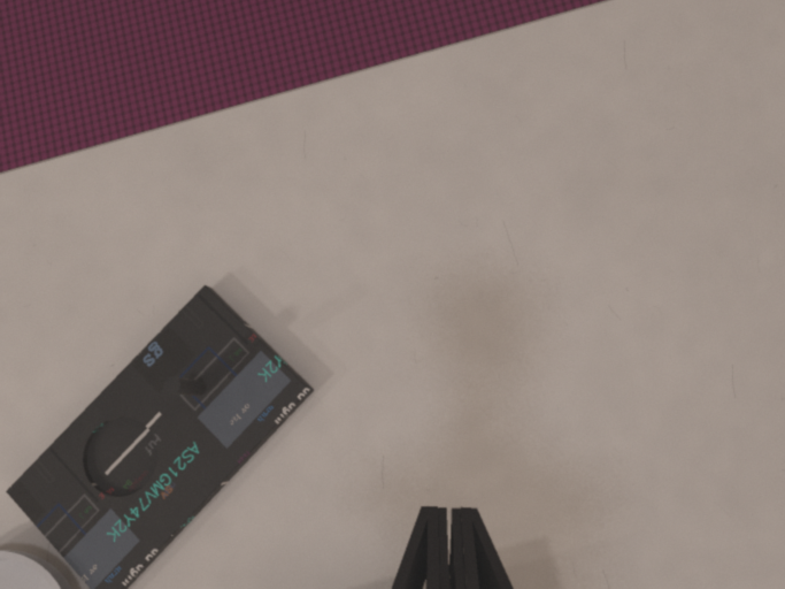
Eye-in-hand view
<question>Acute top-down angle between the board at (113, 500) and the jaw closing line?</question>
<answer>48 degrees.</answer>
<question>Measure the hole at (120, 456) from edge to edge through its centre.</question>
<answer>4 cm.</answer>
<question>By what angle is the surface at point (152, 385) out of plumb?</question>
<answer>90 degrees.</answer>
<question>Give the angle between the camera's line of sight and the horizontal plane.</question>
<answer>78 degrees.</answer>
